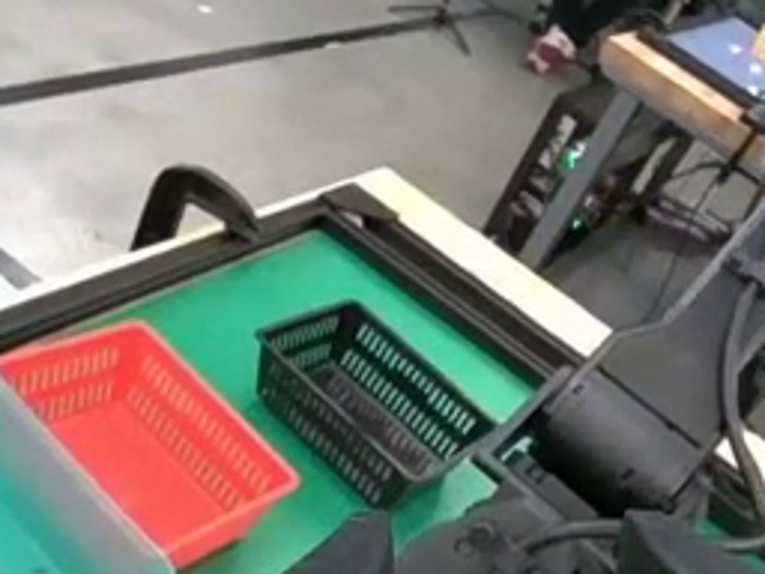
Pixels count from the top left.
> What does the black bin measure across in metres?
0.155
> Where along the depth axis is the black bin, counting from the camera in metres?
0.743
